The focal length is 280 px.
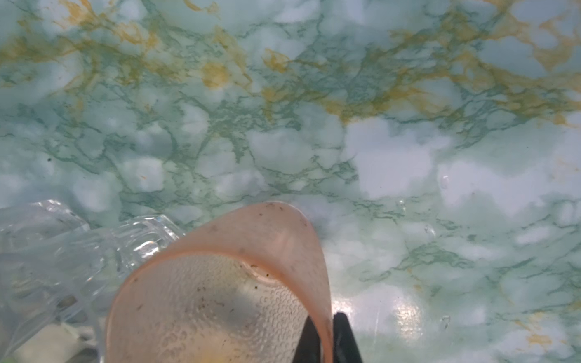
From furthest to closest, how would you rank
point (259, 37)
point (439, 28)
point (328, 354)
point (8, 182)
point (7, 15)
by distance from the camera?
point (8, 182)
point (7, 15)
point (259, 37)
point (439, 28)
point (328, 354)

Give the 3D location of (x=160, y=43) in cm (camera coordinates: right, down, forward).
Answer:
(-6.9, -7.1, 15.8)

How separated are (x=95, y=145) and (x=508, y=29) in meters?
0.232

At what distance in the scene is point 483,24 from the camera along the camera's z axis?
0.395 ft

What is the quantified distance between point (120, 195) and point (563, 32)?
0.252m

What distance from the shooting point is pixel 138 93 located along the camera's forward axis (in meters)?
0.167

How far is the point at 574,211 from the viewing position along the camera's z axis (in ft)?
0.420

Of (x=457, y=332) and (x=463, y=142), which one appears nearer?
(x=463, y=142)

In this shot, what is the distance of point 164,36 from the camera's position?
15.7 cm

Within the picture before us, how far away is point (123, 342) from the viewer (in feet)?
0.331

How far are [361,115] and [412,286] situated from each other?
9.6cm

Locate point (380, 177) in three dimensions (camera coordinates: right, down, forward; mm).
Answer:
(50, -2, 146)

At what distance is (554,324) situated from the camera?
5.59 inches

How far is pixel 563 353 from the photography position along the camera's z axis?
0.144 metres

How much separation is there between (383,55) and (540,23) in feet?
0.241

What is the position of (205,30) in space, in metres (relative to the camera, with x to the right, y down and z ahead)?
(-0.044, -0.076, 0.151)

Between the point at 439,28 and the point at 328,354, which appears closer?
the point at 328,354

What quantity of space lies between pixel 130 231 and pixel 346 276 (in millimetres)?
137

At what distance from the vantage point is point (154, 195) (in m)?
0.179

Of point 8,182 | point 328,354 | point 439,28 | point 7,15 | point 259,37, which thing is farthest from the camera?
point 8,182

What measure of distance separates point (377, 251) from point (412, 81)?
8.9 centimetres

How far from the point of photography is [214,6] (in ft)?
0.483

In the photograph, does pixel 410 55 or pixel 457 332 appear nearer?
pixel 410 55
